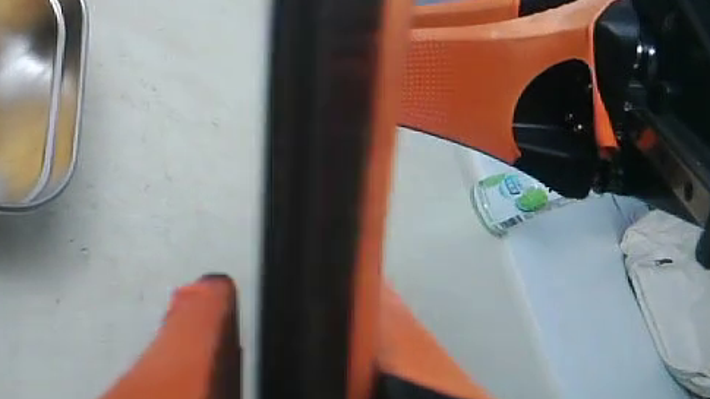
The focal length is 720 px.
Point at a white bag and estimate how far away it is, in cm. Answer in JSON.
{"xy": [694, 300], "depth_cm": 131.4}
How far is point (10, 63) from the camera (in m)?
0.364
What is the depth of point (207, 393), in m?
0.080
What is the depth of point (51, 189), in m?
0.286
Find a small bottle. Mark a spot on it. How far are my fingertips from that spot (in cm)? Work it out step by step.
Where the fingertips would meet: pixel (291, 329), depth ≈ 12.0 cm
Small bottle: pixel (511, 200), depth ≈ 91.6 cm
Ahead = object depth - fingertip depth = 91.6 - 12.0 = 79.6 cm
Right of the fingertips ≈ 28.9 cm
Down from the fingertips ≈ 4.9 cm
Distance = √(ahead² + right² + down²) = √(79.6² + 28.9² + 4.9²) = 84.8 cm
